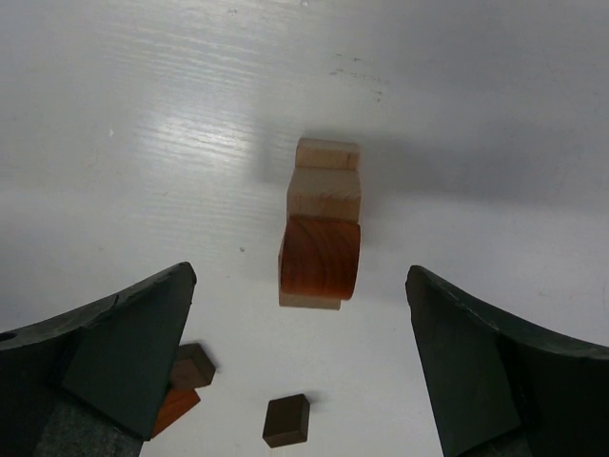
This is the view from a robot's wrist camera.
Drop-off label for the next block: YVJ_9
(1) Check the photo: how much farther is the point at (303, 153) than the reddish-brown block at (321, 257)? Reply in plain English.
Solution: Compared with the reddish-brown block at (321, 257), the point at (303, 153) is farther from the lens by 0.025 m.
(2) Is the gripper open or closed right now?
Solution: The gripper is open.
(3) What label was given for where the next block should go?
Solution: It's YVJ_9
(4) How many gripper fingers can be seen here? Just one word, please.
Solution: Two
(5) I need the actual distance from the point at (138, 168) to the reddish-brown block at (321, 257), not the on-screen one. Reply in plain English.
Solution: The real-world distance between the point at (138, 168) and the reddish-brown block at (321, 257) is approximately 0.116 m.
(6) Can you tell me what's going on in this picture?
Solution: Two dark gripper fingers reach in over a pale, scuffed surface with a stack of wooden blocks in the middle and a few more blocks at the lower left.
